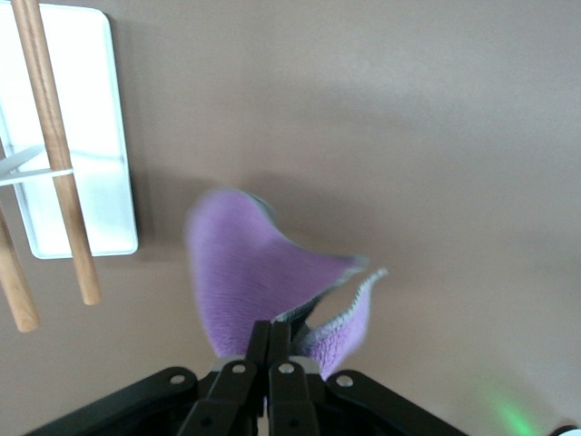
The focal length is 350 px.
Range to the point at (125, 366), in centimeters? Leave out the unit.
46.5

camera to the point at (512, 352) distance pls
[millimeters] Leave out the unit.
642

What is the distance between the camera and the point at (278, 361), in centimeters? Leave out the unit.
12.2

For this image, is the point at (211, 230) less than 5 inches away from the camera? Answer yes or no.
no

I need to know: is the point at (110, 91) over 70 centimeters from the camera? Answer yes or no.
no

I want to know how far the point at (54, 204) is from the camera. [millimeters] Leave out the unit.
360

